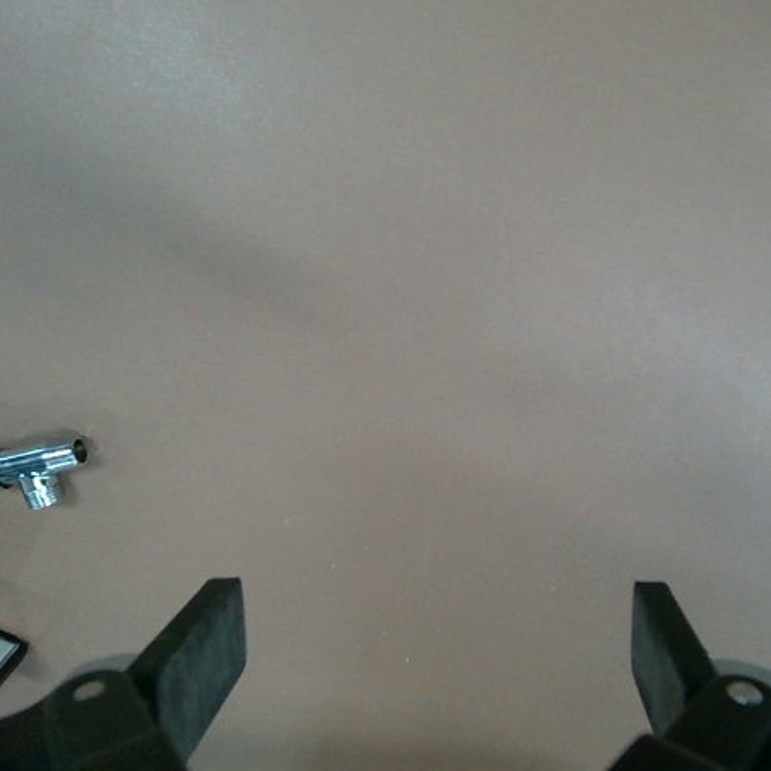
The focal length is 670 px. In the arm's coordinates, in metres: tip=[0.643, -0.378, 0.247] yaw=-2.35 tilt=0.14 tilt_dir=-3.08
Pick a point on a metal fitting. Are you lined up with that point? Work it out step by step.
Metal fitting: at (35, 467)
Where the gripper would land: (419, 396)
Gap right in the picture ≈ -0.222 m
Gap up in the picture ≈ -0.028 m
Picture right, in the arm's axes = (cos(yaw), sin(yaw)) = (cos(-2.35), sin(-2.35)) = (-0.703, -0.711)
Picture up, in the arm's axes = (-sin(yaw), cos(yaw)) = (0.711, -0.703)
Move = gap right × picture right + gap up × picture up = -0.222 × (-0.703, -0.711) + (-0.028) × (0.711, -0.703) = (0.136, 0.178) m
Goal = tip + move = (0.643, -0.378) + (0.136, 0.178) = (0.779, -0.200) m
Distance to move = √(0.136² + 0.178²) = 0.224 m
Lined up (within 0.02 m)? 0.224 ≥ 0.02, so no
